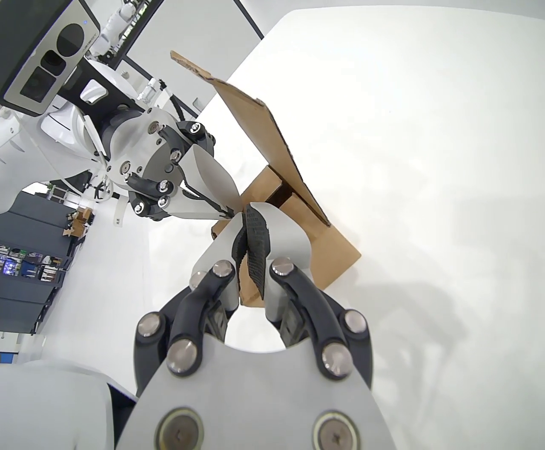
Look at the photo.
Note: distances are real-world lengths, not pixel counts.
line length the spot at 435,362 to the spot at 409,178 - 14.0 cm.
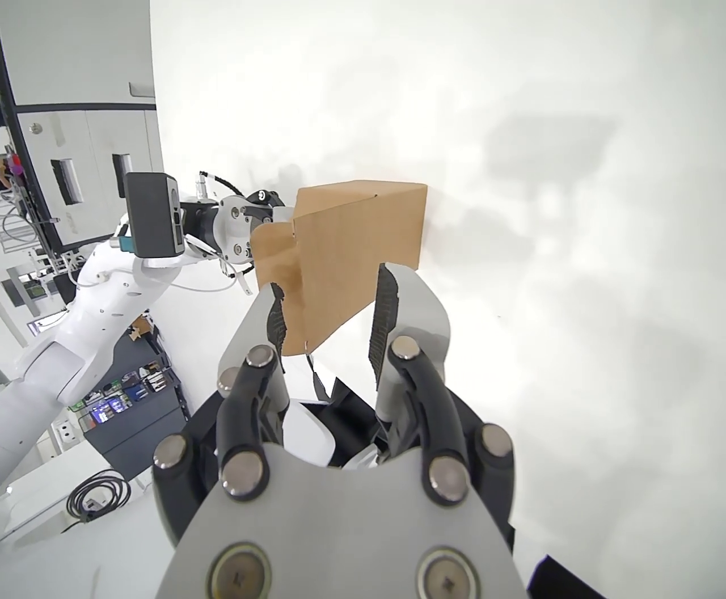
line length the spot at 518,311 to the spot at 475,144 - 14.0 cm.
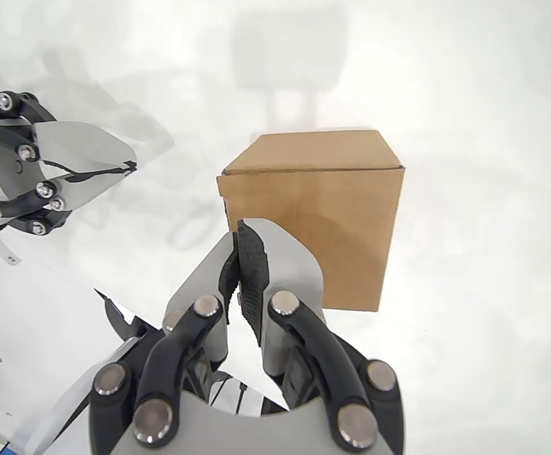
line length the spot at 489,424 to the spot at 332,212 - 38.6 cm.
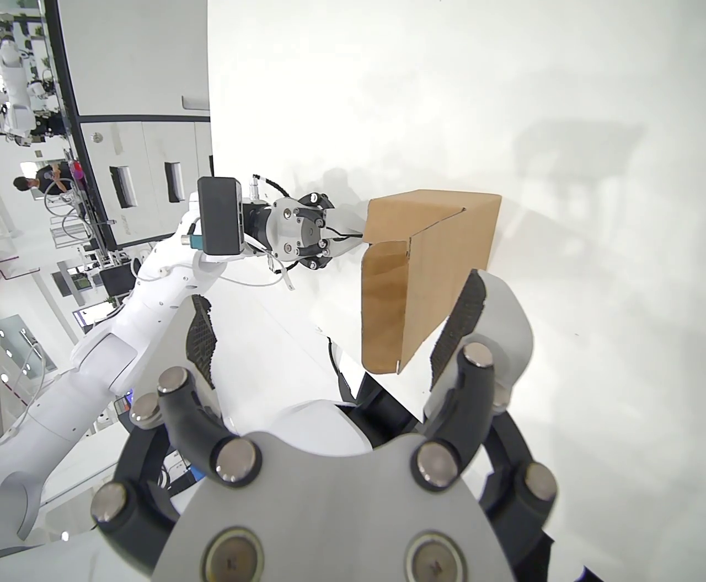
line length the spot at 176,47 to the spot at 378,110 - 67.5 cm.
